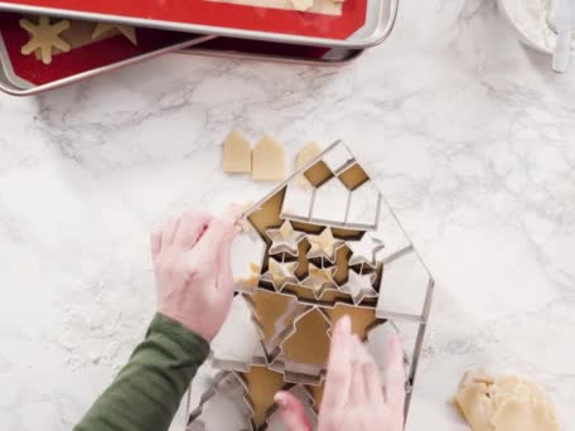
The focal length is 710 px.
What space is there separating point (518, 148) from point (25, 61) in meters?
0.54

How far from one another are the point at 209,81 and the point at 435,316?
361 mm

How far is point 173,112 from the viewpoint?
30.5 inches

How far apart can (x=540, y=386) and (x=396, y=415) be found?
243 mm

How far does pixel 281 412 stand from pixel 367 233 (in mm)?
207

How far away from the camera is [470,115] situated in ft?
2.58

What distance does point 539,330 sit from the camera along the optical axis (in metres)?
0.79

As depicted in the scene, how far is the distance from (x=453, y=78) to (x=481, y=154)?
0.29 feet

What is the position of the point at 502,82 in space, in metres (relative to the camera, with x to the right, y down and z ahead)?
(0.24, -0.15, 0.79)

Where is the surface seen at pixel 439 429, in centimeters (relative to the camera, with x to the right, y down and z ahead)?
(17, 24, 78)

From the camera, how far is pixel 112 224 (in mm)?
771

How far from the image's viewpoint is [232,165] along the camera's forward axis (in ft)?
2.53

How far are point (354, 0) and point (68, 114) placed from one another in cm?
33

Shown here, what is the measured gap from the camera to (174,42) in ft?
2.39

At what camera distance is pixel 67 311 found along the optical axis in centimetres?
77

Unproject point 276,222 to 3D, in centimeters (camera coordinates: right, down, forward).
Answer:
(-1, 1, 65)

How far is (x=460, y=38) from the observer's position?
30.9 inches

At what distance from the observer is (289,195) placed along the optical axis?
774 mm
